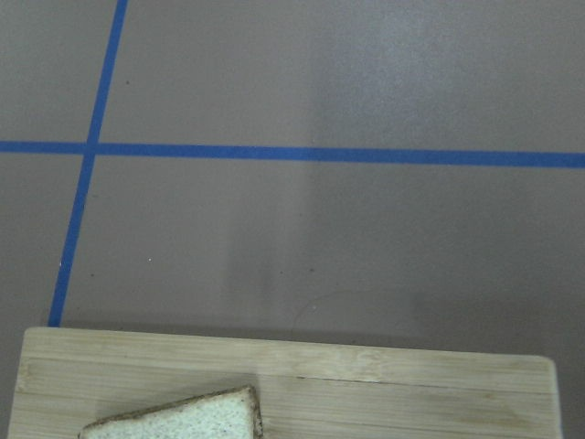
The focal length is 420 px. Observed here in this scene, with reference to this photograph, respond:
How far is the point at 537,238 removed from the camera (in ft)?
0.860

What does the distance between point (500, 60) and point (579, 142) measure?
2.94 inches

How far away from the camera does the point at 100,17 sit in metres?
0.361

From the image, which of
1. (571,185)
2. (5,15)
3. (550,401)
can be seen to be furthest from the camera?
(5,15)

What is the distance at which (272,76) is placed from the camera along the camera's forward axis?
1.045 ft

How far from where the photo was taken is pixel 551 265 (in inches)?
10.14

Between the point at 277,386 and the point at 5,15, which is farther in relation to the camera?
the point at 5,15

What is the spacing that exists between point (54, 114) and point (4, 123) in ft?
0.160

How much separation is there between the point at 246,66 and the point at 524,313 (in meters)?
0.257

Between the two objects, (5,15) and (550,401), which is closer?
(550,401)

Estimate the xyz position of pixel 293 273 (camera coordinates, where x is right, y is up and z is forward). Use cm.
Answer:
(0.1, -3.8, 28.4)

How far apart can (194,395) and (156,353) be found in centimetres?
3.6

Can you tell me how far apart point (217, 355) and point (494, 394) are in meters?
0.161

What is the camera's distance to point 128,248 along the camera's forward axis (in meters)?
0.310

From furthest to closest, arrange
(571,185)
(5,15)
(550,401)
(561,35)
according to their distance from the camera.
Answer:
(5,15) → (561,35) → (571,185) → (550,401)

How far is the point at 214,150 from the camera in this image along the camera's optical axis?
314mm

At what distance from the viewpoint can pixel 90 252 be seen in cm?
31.4

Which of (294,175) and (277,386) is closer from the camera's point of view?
(277,386)

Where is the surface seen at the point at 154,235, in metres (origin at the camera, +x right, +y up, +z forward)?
(-0.101, -0.013, 0.308)

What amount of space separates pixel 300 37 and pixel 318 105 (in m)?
0.059

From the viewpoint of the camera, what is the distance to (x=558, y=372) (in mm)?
245

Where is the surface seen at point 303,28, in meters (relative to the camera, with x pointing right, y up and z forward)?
(0.009, 0.144, 0.322)

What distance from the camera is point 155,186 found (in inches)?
12.46
